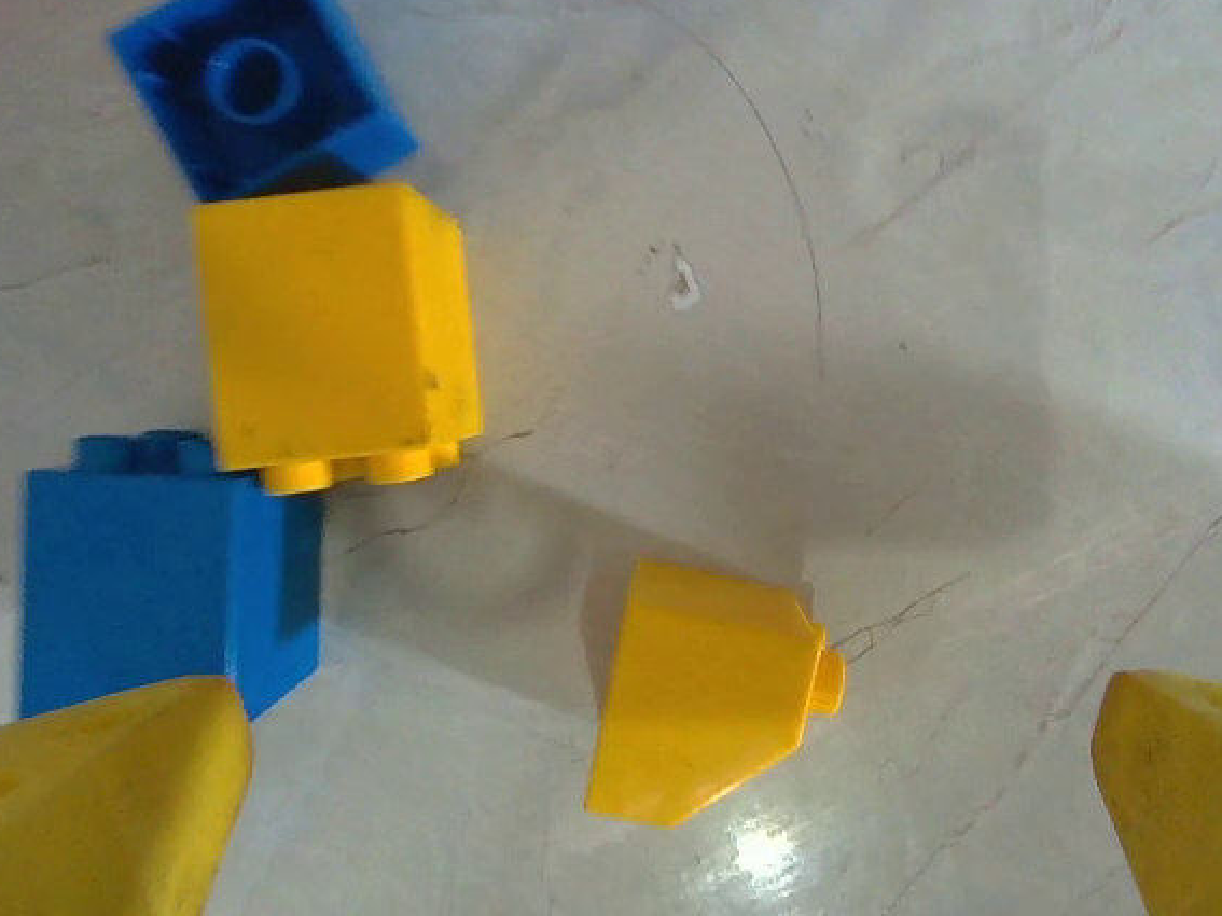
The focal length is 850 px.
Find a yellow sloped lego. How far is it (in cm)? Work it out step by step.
Position in the image: (703, 690)
Endpoints: (608, 682), (807, 722)
Apparent size = √((807 - 608)² + (722 - 682)²) = 203 px
True size ≈ 2.9 cm
Distance = focal length × true size / apparent size = 850 × 2.9 / 203 = 12.1 cm
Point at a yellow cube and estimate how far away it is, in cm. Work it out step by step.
Position in the image: (335, 330)
Endpoints: (323, 190), (355, 477)
Apparent size = √((355 - 323)² + (477 - 190)²) = 289 px
True size ≈ 4.3 cm
Distance = focal length × true size / apparent size = 850 × 4.3 / 289 = 12.6 cm
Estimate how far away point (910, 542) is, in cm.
15.1
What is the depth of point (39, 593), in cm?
12.1
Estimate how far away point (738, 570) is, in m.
0.152
